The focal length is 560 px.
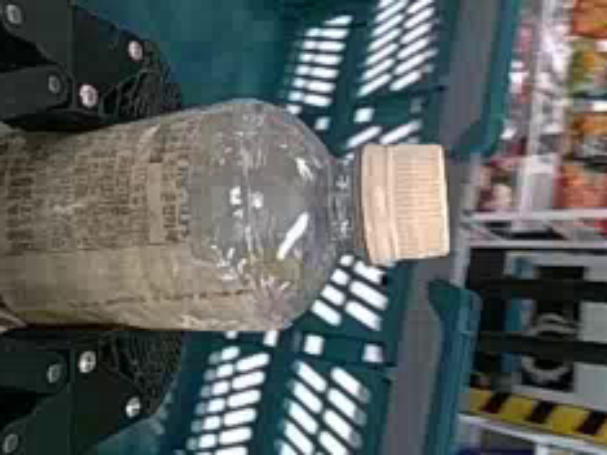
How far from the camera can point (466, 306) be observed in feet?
0.994

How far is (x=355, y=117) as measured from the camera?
42.6cm

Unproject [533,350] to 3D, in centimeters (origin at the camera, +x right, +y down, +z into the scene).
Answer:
(64.4, 34.5, 149.7)

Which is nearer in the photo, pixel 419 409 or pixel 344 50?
pixel 419 409

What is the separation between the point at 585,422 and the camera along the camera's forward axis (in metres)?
1.769

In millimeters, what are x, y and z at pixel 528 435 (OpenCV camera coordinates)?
(666, 619, 1585)

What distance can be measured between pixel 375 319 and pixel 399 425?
0.218 ft

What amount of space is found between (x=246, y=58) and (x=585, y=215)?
83.5 centimetres

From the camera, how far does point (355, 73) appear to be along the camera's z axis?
0.442m

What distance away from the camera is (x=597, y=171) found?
125.7 cm

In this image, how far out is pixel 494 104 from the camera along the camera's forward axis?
331 millimetres

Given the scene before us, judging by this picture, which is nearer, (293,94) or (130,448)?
(130,448)

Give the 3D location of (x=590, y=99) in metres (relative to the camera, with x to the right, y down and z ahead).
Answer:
(0.712, -0.319, 1.304)

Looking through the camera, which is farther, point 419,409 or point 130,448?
point 130,448

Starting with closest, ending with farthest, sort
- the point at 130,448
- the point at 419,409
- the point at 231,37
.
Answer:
the point at 419,409 < the point at 130,448 < the point at 231,37

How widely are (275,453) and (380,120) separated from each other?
0.788 feet

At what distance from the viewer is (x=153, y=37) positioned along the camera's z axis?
455 mm

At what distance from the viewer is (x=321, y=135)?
45.2 cm

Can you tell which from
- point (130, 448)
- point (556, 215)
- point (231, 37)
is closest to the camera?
point (130, 448)

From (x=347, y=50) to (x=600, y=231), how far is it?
1041 mm

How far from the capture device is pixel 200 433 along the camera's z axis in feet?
1.456

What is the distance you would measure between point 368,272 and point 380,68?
16.1 cm

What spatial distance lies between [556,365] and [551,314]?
0.615 ft
